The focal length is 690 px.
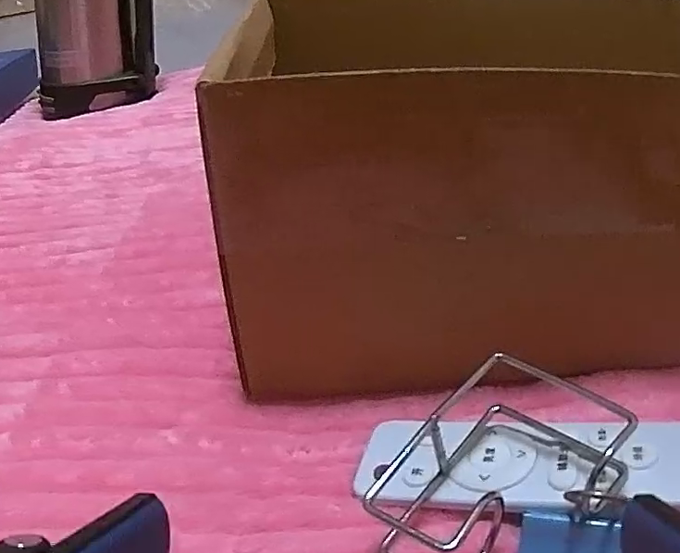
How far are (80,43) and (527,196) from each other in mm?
566

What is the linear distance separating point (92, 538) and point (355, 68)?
34.4 centimetres

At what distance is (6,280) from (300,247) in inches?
8.33

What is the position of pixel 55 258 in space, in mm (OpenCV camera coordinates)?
(-165, -12, 374)

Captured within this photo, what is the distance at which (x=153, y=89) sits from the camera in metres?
0.69

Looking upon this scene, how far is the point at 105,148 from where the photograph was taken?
1.798 ft

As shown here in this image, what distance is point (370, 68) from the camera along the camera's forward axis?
405 mm

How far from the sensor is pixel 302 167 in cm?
21.6

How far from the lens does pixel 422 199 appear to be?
0.22 meters

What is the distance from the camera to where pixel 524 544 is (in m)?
0.18

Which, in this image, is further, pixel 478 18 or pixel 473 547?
pixel 478 18

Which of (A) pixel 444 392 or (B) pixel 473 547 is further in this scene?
(A) pixel 444 392

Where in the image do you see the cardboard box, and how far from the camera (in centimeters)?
[584, 209], 22.6 centimeters

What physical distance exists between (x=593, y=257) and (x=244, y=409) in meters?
0.14

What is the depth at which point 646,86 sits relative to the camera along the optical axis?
0.20 meters

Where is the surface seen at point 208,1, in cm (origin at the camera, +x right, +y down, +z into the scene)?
(-38.3, -78.6, 184.0)

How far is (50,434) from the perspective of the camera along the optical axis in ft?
0.79

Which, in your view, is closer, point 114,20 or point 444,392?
point 444,392
